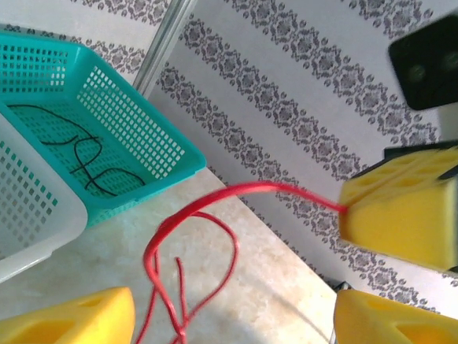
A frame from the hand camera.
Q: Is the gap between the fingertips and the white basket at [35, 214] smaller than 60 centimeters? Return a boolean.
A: True
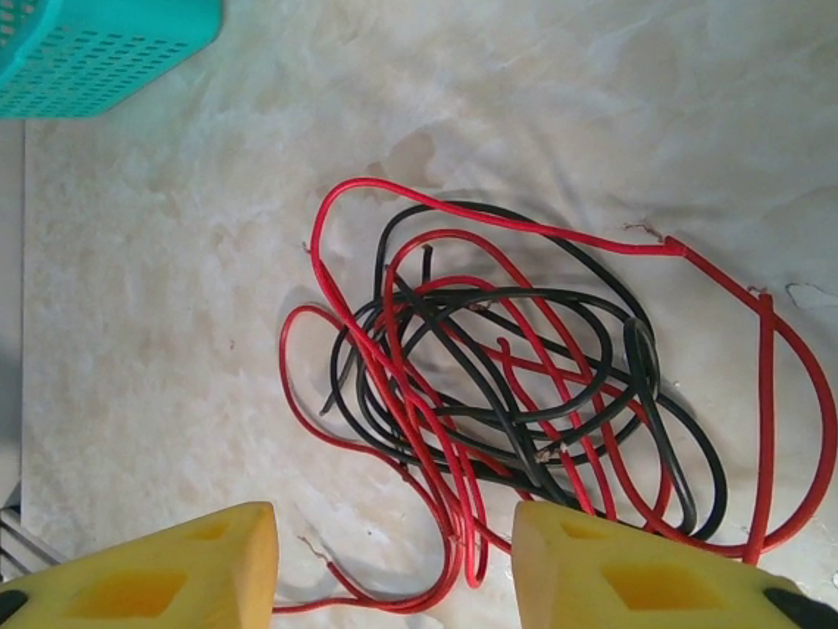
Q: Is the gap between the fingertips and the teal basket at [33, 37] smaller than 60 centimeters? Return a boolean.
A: True
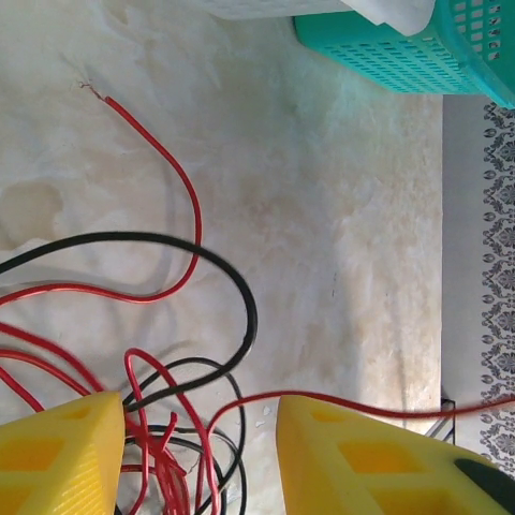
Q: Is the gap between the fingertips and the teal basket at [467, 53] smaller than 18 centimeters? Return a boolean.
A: False
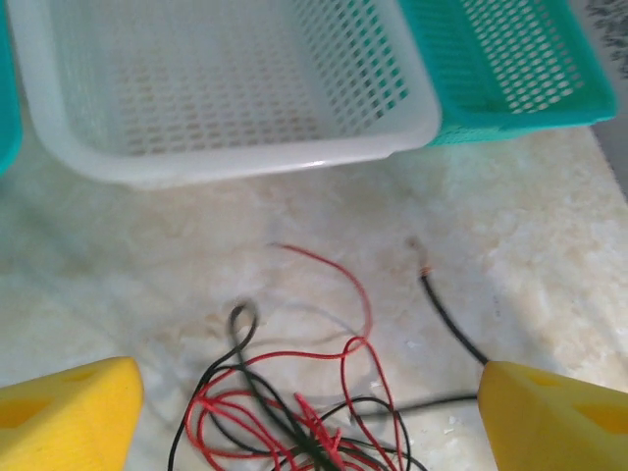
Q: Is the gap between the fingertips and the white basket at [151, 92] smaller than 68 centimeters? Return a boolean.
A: True
